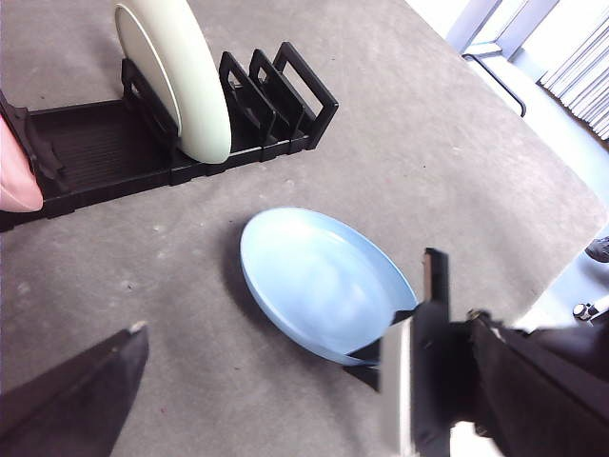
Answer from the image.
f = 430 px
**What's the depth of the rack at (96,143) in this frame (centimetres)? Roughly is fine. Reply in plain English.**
Along the camera's viewing axis, the rack at (96,143) is 45 centimetres out.

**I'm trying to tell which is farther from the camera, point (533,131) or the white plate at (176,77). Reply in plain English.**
Comparing point (533,131) with the white plate at (176,77), the object at greater depth is point (533,131).

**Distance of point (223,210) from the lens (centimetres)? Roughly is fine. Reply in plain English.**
Measured from the camera, point (223,210) is 48 centimetres away.

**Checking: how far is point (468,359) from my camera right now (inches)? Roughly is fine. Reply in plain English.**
Relative to the camera, point (468,359) sits at a depth of 10 inches.

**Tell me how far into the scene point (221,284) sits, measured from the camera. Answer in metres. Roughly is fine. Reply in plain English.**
From the lens, point (221,284) is about 0.42 metres away.

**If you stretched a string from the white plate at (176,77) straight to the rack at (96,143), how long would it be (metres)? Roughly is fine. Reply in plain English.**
In the real scene, the white plate at (176,77) and the rack at (96,143) are separated by 0.16 metres, point to point.

